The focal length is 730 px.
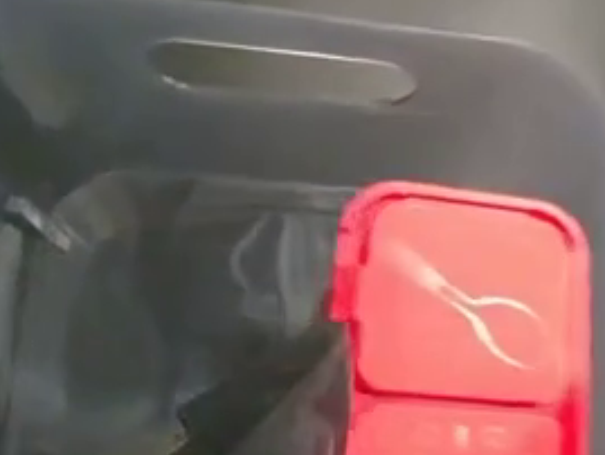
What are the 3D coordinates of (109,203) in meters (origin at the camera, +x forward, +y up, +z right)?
(0.209, 0.006, -0.049)

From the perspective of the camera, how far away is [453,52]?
0.15m

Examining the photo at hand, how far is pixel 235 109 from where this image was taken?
17.4 cm

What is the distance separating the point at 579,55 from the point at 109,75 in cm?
15.5

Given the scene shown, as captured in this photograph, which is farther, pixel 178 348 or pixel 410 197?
pixel 178 348

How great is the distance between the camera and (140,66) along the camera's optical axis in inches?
6.19

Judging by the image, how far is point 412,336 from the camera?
4.82 inches

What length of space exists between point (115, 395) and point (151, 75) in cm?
8.5

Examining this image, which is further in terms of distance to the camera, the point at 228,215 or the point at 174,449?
the point at 228,215

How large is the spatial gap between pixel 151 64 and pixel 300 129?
4.1 cm

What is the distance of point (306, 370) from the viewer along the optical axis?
89 mm

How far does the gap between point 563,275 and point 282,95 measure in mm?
77

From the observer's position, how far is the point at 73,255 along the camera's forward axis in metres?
0.21

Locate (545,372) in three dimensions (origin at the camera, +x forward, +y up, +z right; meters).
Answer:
(0.122, -0.026, 0.042)

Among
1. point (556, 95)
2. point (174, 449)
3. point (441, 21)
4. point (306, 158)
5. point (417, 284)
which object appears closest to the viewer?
point (174, 449)

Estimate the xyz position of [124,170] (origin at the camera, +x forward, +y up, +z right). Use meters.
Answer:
(0.206, 0.015, -0.045)

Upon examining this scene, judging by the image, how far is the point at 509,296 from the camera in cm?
12.5

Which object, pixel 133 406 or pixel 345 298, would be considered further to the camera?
pixel 133 406

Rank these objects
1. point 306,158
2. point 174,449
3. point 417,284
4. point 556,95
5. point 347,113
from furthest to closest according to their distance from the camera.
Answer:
point 306,158, point 347,113, point 556,95, point 417,284, point 174,449

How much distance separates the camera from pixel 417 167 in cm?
19.5

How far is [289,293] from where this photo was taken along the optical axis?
0.681 feet

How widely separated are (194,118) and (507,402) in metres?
0.10

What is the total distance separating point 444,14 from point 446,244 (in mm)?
134
